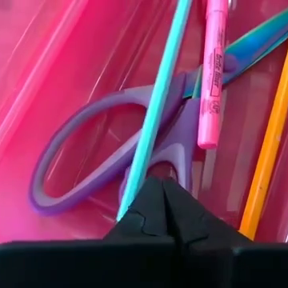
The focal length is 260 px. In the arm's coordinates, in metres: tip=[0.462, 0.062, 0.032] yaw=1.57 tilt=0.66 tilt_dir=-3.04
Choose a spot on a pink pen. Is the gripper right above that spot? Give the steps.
Pink pen: at (211, 73)
Going straight down, the gripper lands at: (165, 196)
Gap right in the image ≈ 0.022 m
Gap up in the image ≈ 0.052 m
Image right, in the arm's axes = (cos(yaw), sin(yaw)) = (cos(1.57), sin(1.57)) = (0.001, 1.000)
Image up, in the arm's axes = (-sin(yaw), cos(yaw)) = (-1.000, 0.001)
Move = gap right · image right + gap up · image up = 0.022 · (0.001, 1.000) + 0.052 · (-1.000, 0.001) = (-0.052, 0.022) m
Goal = tip + move = (0.462, 0.062) + (-0.052, 0.022) = (0.410, 0.084) m
Length of the move = √((-0.052)² + 0.022²) = 0.056 m
Lined up (within 0.02 m)? 0.056 ≥ 0.02, so no
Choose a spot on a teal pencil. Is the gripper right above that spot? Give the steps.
Teal pencil: at (156, 105)
Going straight down, the gripper lands at: (165, 196)
Gap right in the image ≈ -0.003 m
Gap up in the image ≈ 0.035 m
Image right, in the arm's axes = (cos(yaw), sin(yaw)) = (cos(1.57), sin(1.57)) = (0.001, 1.000)
Image up, in the arm's axes = (-sin(yaw), cos(yaw)) = (-1.000, 0.001)
Move = gap right · image right + gap up · image up = -0.003 · (0.001, 1.000) + 0.035 · (-1.000, 0.001) = (-0.035, -0.003) m
Goal = tip + move = (0.462, 0.062) + (-0.035, -0.003) = (0.427, 0.059) m
Length of the move = √((-0.035)² + (-0.003)²) = 0.035 m
Lined up (within 0.02 m)? 0.035 ≥ 0.02, so no
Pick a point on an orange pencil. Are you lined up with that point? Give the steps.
Orange pencil: at (280, 113)
Going straight down, the gripper lands at: (165, 196)
Gap right in the image ≈ 0.053 m
Gap up in the image ≈ 0.035 m
Image right, in the arm's axes = (cos(yaw), sin(yaw)) = (cos(1.57), sin(1.57)) = (0.001, 1.000)
Image up, in the arm's axes = (-sin(yaw), cos(yaw)) = (-1.000, 0.001)
Move = gap right · image right + gap up · image up = 0.053 · (0.001, 1.000) + 0.035 · (-1.000, 0.001) = (-0.035, 0.053) m
Goal = tip + move = (0.462, 0.062) + (-0.035, 0.053) = (0.427, 0.115) m
Length of the move = √((-0.035)² + 0.053²) = 0.064 m
Lined up (within 0.02 m)? 0.064 ≥ 0.02, so no
